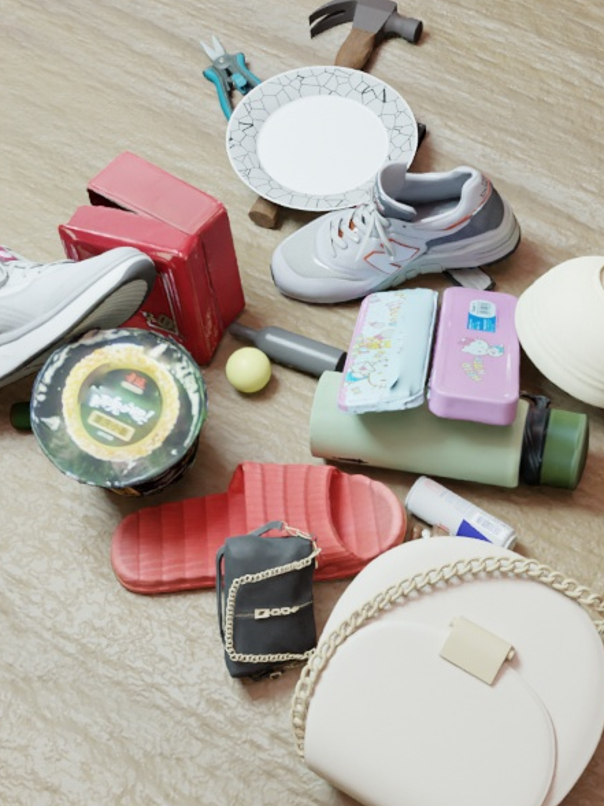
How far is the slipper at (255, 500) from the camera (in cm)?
103.1
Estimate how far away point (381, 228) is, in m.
1.105
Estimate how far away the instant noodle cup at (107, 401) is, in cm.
104.8
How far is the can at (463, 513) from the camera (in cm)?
104.4
